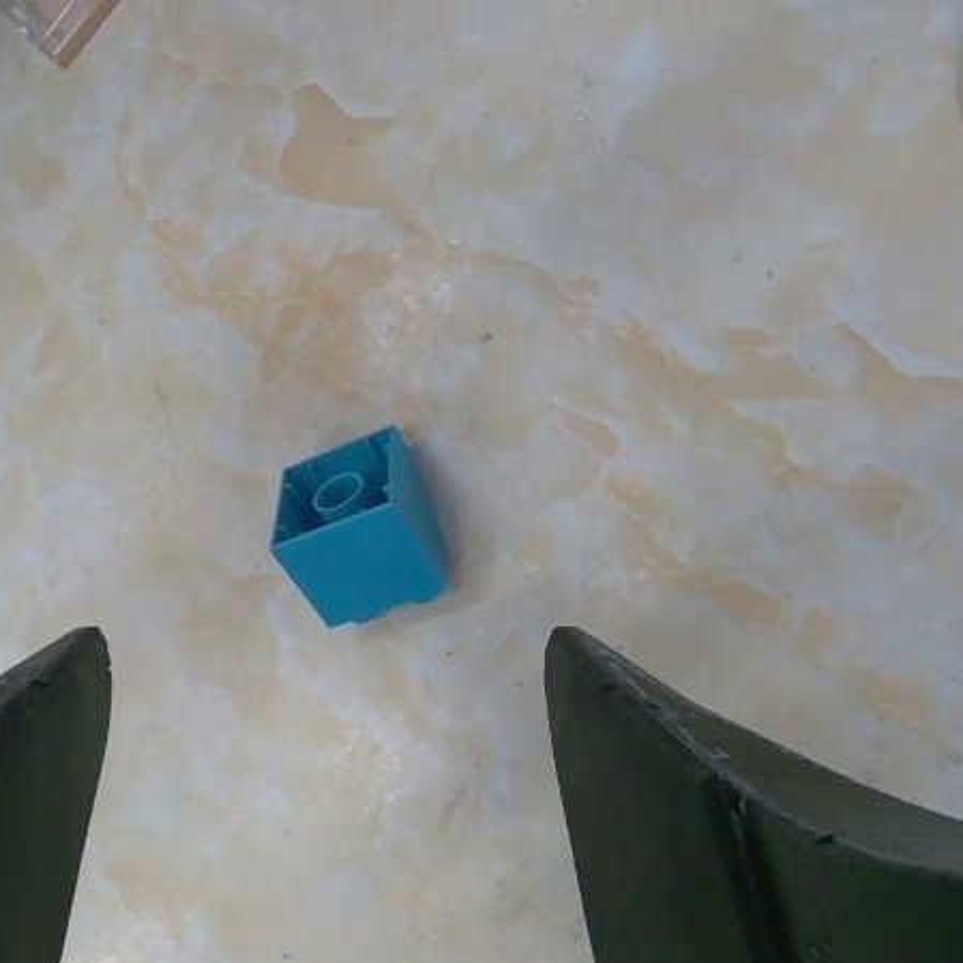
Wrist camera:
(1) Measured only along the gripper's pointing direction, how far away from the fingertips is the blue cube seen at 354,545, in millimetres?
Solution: 50 mm
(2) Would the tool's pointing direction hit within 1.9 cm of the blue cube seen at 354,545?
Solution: No
